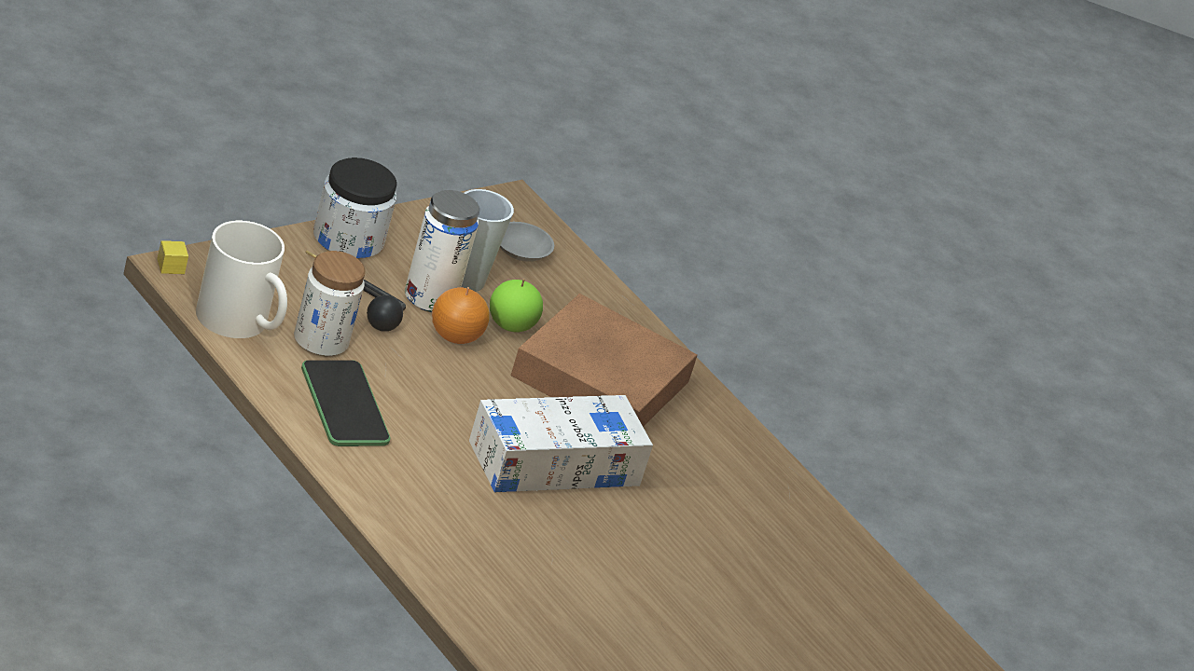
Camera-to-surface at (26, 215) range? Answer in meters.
about 5.32 meters
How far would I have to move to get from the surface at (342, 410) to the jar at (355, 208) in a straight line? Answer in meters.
about 0.31 meters
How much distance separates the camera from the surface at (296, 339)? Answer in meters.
about 4.05 meters
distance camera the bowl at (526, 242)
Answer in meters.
about 4.33 meters
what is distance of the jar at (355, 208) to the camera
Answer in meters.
about 4.17 meters
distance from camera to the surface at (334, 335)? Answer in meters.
about 4.02 meters
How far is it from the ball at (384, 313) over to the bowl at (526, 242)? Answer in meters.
about 0.31 meters
